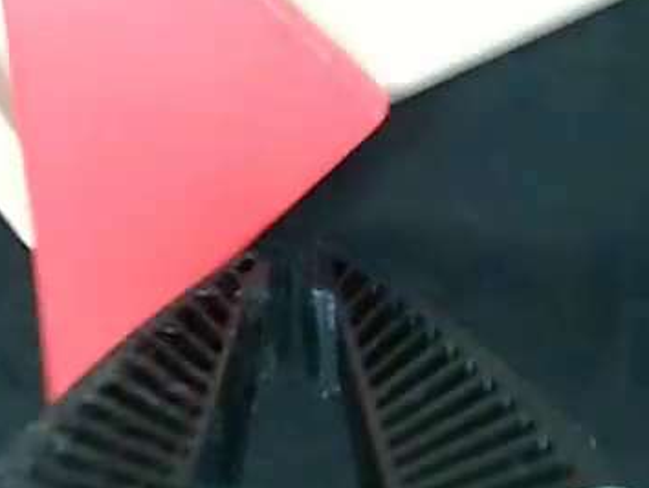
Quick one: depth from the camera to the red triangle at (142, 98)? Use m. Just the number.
0.12

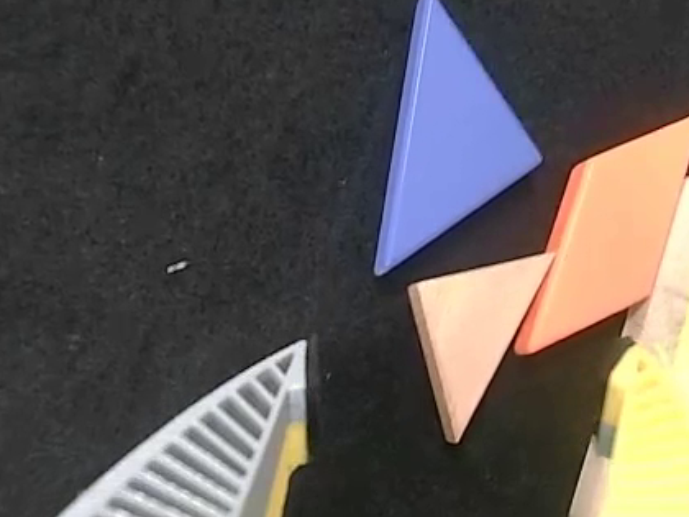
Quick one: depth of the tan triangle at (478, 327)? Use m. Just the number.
0.16

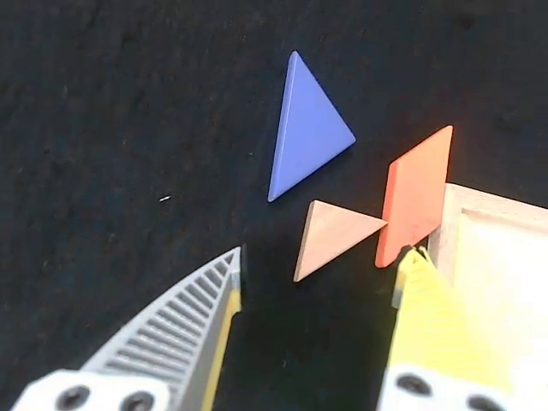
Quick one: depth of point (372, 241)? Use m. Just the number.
0.17

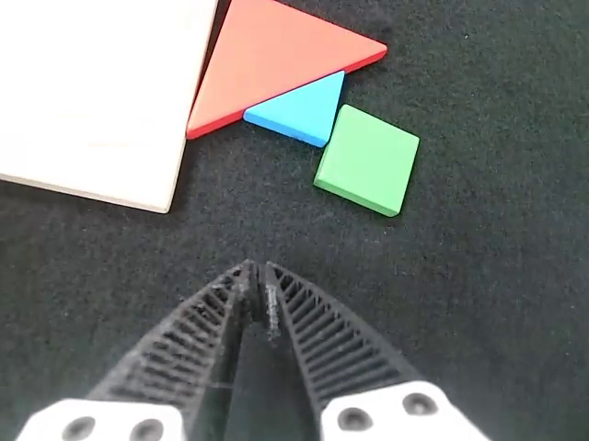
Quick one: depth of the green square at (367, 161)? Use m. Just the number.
0.17

